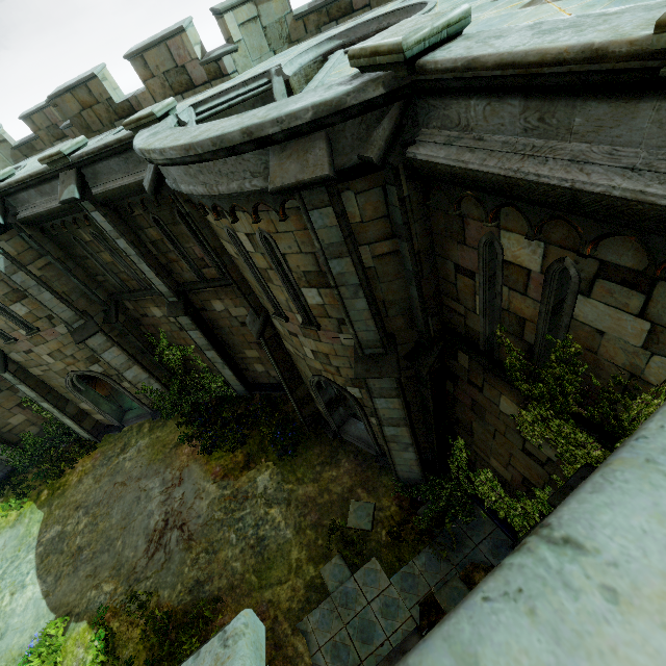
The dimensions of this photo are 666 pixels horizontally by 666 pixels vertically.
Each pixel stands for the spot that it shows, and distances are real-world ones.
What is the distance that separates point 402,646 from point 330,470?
25.5 ft

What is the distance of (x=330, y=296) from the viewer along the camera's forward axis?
668cm

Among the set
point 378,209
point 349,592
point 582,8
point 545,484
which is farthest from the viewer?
point 349,592

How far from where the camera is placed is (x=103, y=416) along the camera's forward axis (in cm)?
1598

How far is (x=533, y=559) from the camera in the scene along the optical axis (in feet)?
1.86

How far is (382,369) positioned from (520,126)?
4.97m

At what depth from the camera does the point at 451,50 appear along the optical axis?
3.23 metres

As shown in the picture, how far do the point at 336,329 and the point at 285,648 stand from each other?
857 cm

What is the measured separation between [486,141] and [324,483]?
1120 centimetres

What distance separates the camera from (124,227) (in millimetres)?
10094

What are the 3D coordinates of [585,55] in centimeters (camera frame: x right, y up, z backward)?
(172, 189, -227)

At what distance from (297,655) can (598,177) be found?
11.7 meters

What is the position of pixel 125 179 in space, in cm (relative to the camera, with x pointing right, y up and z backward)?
(-546, 403, -875)

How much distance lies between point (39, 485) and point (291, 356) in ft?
49.7

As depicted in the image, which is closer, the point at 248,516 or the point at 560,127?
the point at 560,127

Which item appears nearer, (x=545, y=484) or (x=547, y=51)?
(x=547, y=51)

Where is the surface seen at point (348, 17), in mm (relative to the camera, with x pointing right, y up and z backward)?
(462, 9677, -10203)

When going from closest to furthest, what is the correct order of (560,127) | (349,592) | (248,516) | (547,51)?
1. (547,51)
2. (560,127)
3. (349,592)
4. (248,516)

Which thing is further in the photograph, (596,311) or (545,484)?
(545,484)

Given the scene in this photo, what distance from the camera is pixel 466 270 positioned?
5.16m

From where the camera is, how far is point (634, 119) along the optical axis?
7.79 feet

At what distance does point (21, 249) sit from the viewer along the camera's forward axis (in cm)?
1111

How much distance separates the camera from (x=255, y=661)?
3.63 feet
